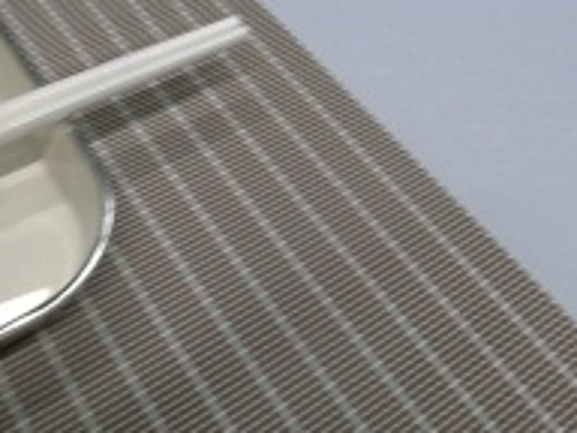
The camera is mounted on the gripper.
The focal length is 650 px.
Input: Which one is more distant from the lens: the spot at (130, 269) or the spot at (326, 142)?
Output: The spot at (326, 142).
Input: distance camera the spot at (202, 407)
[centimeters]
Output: 14.7 centimetres.
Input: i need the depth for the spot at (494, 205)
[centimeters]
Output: 19.2 centimetres.
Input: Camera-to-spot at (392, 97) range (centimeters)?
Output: 21.0 centimetres.
